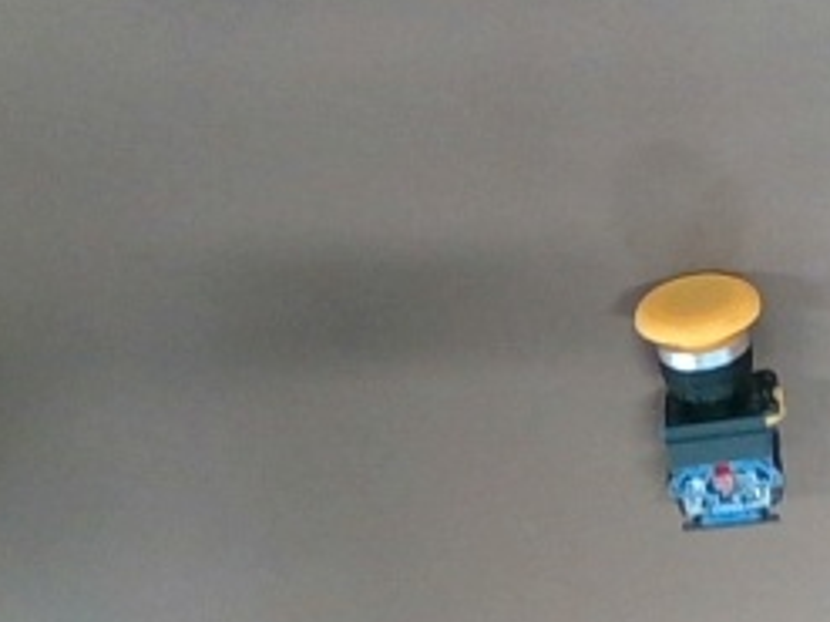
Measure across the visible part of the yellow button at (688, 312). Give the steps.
Actual span ≈ 3.7 cm
Endpoints: (636, 312), (757, 312)
Span in pixels = 757 − 636 = 121 px
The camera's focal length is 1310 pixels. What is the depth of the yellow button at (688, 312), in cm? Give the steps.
Depth = focal length × actual span ÷ span in pixels = 1310 × 3.7 ÷ 121 = 40.1 cm
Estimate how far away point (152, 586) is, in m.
0.487
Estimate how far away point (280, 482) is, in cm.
46.0
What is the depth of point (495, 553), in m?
0.463
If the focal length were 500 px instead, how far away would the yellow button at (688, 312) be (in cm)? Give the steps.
Depth = focal length × actual span ÷ span in pixels = 500 × 3.7 ÷ 121 = 15.3 cm
